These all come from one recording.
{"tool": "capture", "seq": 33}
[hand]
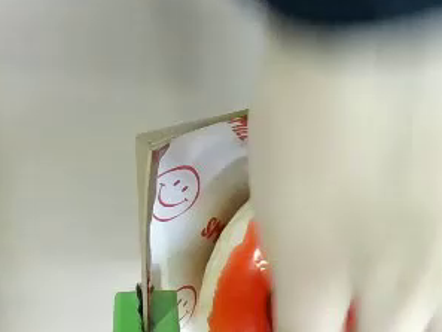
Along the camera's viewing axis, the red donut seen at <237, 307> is 16.6 cm out.
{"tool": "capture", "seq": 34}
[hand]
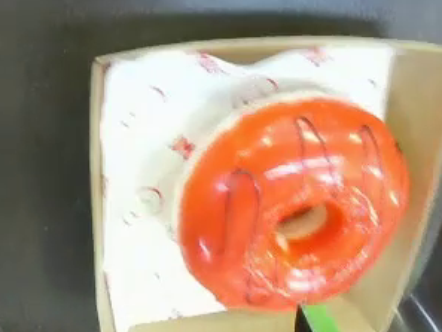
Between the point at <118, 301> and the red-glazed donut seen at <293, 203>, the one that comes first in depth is the red-glazed donut seen at <293, 203>.
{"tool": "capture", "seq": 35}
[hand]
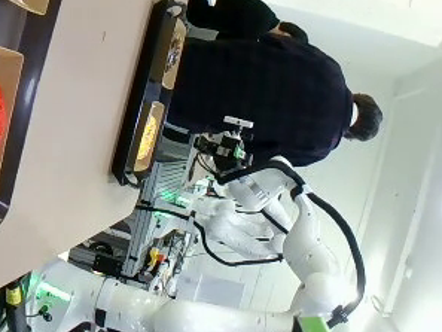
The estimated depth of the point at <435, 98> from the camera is 481.2 cm.
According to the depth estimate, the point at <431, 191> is 428.0 cm from the camera.
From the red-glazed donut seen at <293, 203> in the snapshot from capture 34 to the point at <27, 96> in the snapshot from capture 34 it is 10.2 cm.
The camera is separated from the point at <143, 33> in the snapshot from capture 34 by 18.5 cm.
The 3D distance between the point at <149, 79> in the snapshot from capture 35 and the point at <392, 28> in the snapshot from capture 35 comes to 430.3 cm.
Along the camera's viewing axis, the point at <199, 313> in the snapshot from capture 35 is 117.9 cm out.
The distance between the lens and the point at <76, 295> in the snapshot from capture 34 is 23.3 cm.
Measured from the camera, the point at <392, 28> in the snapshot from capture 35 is 478.1 cm away.
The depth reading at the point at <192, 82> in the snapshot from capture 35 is 155.9 cm.
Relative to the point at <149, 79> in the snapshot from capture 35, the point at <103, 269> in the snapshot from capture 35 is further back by 169.0 cm.
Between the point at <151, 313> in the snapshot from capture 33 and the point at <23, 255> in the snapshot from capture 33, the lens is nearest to the point at <151, 313> in the snapshot from capture 33.
